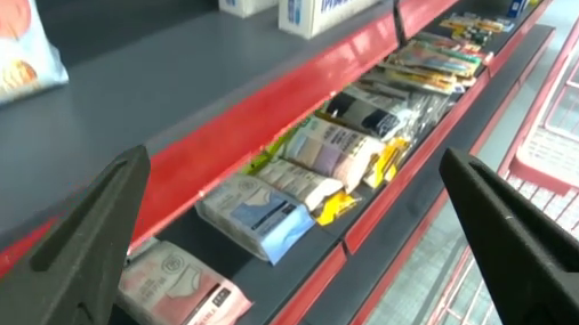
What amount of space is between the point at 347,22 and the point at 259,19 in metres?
0.087

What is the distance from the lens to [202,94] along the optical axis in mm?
262

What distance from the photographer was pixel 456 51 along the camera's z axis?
1232mm

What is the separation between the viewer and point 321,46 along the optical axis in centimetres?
33.2

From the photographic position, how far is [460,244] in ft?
4.316

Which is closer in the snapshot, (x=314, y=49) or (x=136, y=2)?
(x=314, y=49)

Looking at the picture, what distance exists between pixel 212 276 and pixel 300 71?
38.7 cm

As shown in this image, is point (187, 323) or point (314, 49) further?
point (187, 323)

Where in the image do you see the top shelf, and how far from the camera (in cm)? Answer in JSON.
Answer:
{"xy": [246, 135], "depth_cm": 27.0}

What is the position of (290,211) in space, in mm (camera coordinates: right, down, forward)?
(0, 90, 680)

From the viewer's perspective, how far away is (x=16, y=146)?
22.0cm

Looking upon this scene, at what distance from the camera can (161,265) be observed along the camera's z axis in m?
0.595

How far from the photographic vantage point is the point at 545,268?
8.3 centimetres

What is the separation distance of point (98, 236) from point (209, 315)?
496 mm

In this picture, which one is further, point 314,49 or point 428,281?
point 428,281

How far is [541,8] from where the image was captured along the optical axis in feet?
5.382

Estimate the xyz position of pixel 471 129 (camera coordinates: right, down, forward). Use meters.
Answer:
(0.723, -0.131, 1.556)

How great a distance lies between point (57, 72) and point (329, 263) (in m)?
0.532
